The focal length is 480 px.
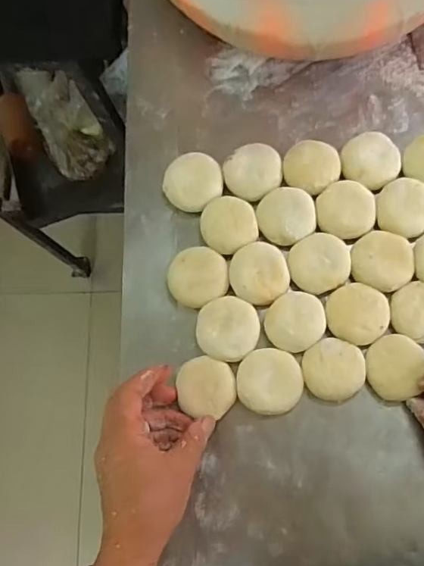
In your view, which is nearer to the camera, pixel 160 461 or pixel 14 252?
pixel 160 461

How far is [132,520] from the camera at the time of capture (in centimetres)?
34.7

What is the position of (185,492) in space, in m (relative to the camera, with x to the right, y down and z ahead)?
(-0.022, 0.170, 0.376)

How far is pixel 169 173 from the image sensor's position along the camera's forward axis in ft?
1.67

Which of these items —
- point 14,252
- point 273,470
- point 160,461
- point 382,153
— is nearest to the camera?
point 160,461

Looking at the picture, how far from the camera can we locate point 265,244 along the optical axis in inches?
18.40

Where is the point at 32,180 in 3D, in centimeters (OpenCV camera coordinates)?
(-34.6, -19.2, 104.1)

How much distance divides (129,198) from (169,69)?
0.15 meters

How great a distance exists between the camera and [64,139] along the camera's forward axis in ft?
3.33

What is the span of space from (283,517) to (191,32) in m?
0.51

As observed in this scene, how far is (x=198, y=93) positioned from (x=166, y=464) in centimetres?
38.7

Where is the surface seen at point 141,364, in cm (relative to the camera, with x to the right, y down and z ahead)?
(-6.6, 8.0, 46.8)

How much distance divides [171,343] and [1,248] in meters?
1.46

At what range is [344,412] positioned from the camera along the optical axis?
42.7cm

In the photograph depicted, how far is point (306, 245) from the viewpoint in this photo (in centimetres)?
46.2

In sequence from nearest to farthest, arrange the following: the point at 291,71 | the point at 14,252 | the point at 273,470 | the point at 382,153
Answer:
1. the point at 273,470
2. the point at 382,153
3. the point at 291,71
4. the point at 14,252

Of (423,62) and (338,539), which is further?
(423,62)

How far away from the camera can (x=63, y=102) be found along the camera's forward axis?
1.00 metres

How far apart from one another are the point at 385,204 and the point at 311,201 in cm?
7.1

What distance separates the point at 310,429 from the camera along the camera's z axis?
427 mm

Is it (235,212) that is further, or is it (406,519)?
(235,212)

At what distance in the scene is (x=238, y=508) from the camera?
421 mm

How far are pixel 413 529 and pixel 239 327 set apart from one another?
0.796 ft
